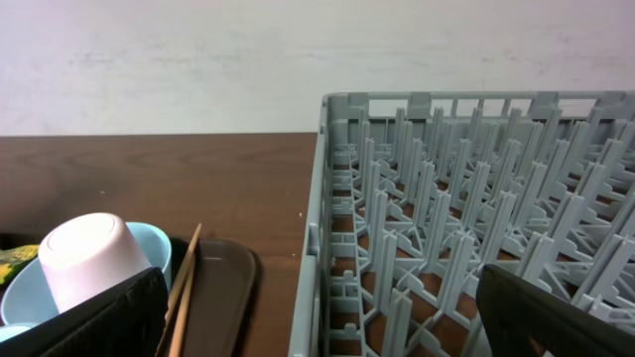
### What's the sideways correction so the jaws line up with the small light-blue bowl near (27, 306)? Roughly is fine. Tell me briefly.
Close to 228 mm to the left.

### What's the along-axis gap between the gripper tips and the tray near (514, 183)? Roughly is fine. Tell me briefly.
About 287 mm.

### Am I, at my fingertips, closer than 500 mm to the pale round cup near (91, 256)?
Yep.

### Side offset from my fingertips to the tray near (514, 183)? Roughly is fine. Tell me briefly.
Looks like 245 mm to the right.

### In the gripper's camera frame: up or down to point at the small light-blue bowl near (27, 306)? Tell me briefly.
Needs to go down.

### How far past the fingertips, in the pointing direction, is the small light-blue bowl near (27, 306)? Roughly is fine. Tell me briefly.
113 mm.

